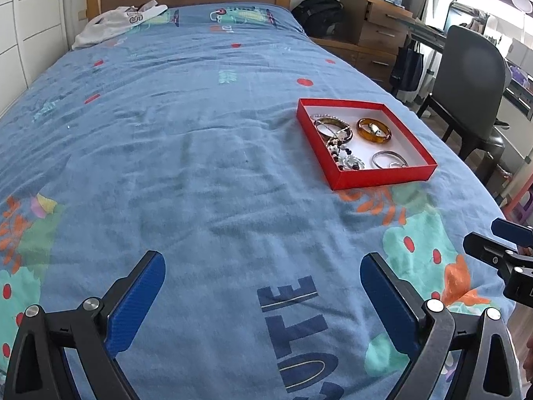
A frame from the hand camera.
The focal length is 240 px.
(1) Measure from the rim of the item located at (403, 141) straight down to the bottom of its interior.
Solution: 3.0 cm
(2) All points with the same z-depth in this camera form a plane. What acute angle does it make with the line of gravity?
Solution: 51 degrees
